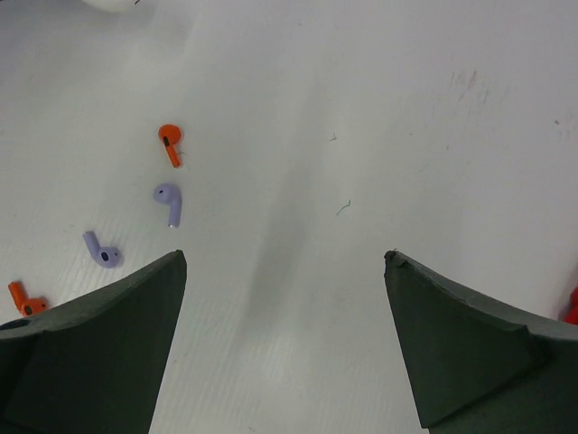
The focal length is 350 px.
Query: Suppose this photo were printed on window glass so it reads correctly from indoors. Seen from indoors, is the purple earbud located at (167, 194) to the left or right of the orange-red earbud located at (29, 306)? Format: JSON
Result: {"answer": "right"}
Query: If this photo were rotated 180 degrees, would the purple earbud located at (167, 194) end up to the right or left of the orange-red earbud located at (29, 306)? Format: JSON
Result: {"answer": "left"}
